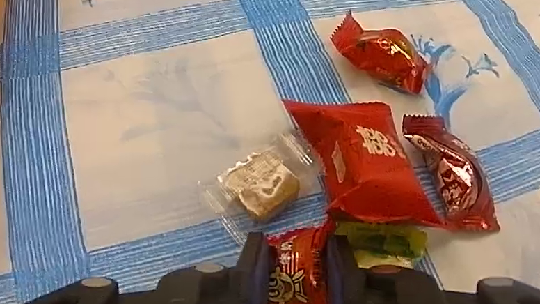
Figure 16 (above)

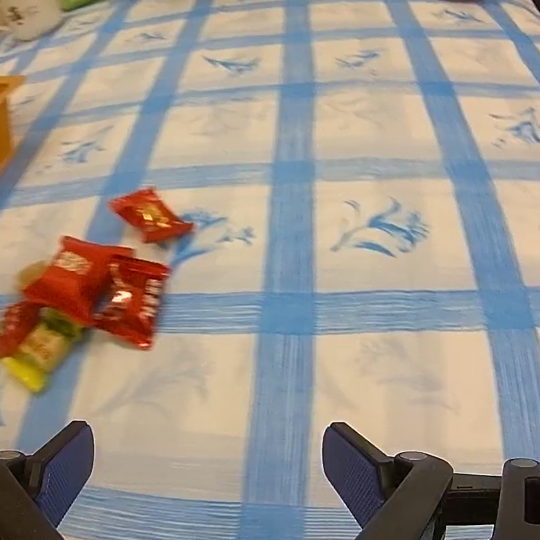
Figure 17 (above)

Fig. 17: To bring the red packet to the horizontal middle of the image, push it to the right.
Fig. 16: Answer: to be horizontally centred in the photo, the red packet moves left.
